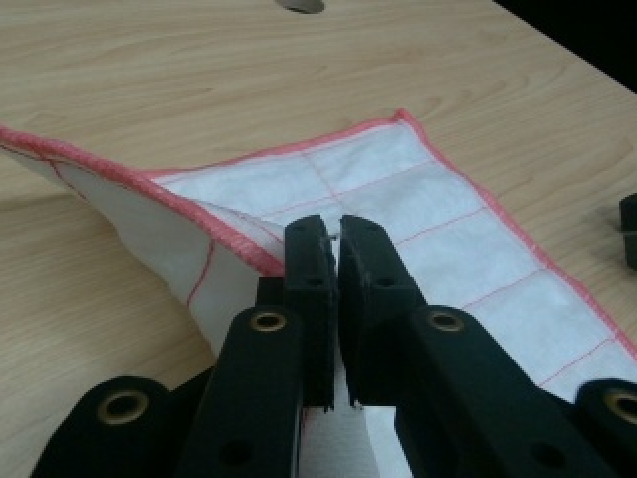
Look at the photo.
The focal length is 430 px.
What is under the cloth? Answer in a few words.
A light wooden table

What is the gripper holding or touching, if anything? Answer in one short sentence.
The gripper is holding a white cloth with red edges.

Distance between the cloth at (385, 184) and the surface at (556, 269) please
Approximately 10.6 centimeters

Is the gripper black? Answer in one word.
Yes

